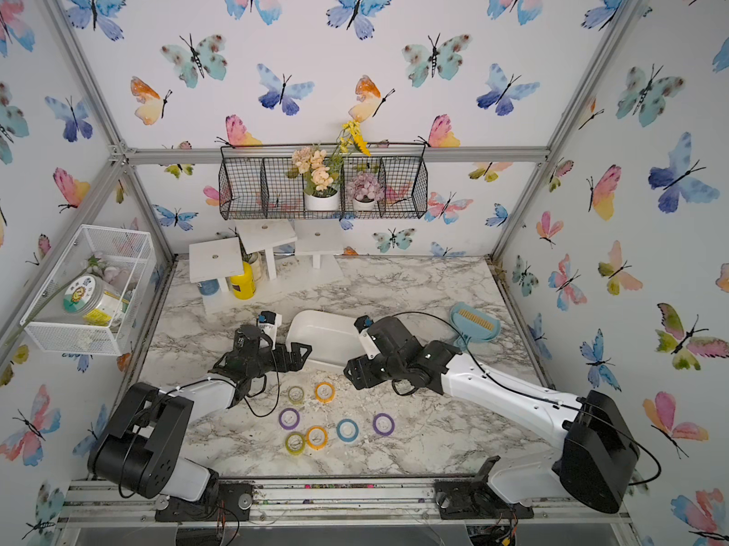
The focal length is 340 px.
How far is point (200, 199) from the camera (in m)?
1.09
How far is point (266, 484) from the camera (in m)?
0.78
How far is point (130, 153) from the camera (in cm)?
94.1
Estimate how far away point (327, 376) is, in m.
0.95
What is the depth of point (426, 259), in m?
1.23
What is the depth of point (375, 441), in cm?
83.8
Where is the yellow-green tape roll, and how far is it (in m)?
(295, 442), 0.836 m
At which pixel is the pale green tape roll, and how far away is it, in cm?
(296, 394), 91.2 cm
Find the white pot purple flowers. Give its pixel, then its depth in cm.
(364, 189), 88.7 cm
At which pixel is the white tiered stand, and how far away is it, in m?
(221, 261), 1.012 m
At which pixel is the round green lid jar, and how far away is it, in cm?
(85, 294), 64.1 cm
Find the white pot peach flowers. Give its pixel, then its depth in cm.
(321, 194), 94.7 cm
